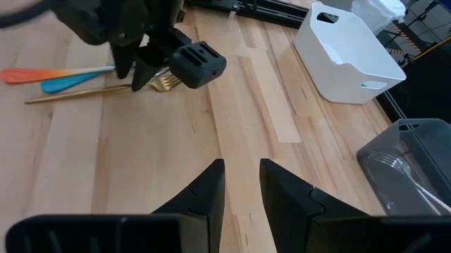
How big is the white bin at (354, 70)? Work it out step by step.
Real size ≈ 20.6 cm
Opposite edges: (307, 14), (373, 97)
Apparent size = √((373 - 307)² + (97 - 14)²) = 106 px
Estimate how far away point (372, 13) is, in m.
1.81
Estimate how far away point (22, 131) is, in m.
0.22
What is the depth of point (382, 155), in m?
0.32
